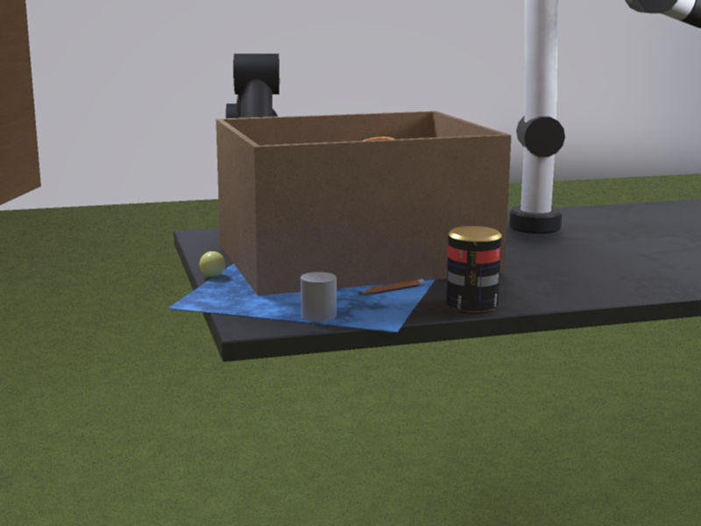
Question: Looking at this photo, what's the depth of the ball at (212, 264)? (in centimeters) Return JSON.
Answer: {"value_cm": 151}

Question: The can at (473, 269) is less than 70 cm from camera, true? Return JSON.
Answer: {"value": false}

Question: Say how far point (218, 236) is from point (383, 262). (in centimeters) Return JSON.
Answer: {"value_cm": 41}

Question: Give me the depth of point (219, 159). (in centimeters) Return JSON.
Answer: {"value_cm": 166}

